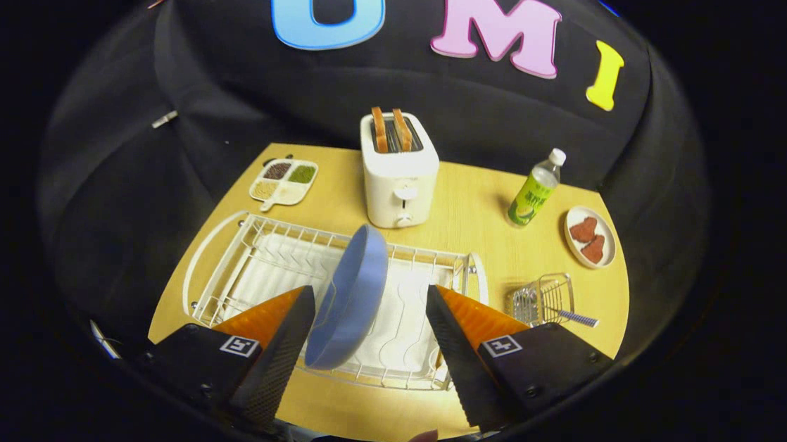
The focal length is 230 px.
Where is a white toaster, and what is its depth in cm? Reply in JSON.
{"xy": [399, 171], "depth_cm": 33.1}
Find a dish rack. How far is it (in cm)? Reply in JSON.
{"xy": [283, 255], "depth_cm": 37.8}
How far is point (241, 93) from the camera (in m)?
0.548
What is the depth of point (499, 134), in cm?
54.9
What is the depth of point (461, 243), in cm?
41.8
